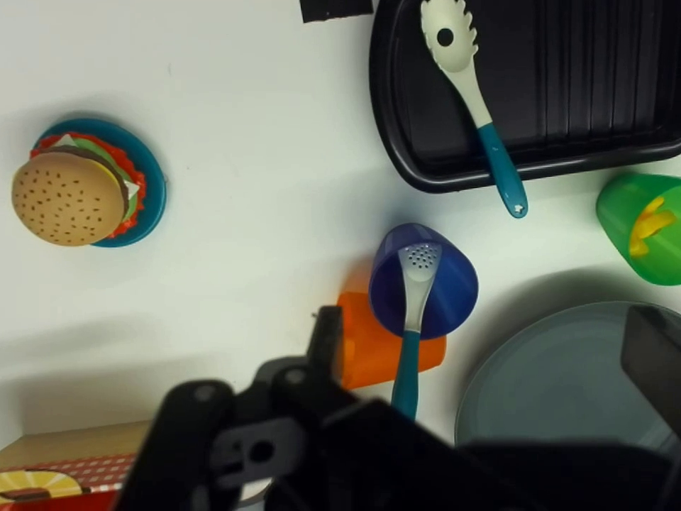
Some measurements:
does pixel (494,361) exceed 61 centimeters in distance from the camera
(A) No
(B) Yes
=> A
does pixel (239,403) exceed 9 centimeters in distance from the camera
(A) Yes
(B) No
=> A
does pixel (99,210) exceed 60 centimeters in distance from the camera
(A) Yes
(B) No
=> B
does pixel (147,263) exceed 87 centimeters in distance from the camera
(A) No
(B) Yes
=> A
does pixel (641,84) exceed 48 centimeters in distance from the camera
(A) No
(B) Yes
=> A
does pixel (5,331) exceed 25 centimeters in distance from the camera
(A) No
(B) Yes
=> B
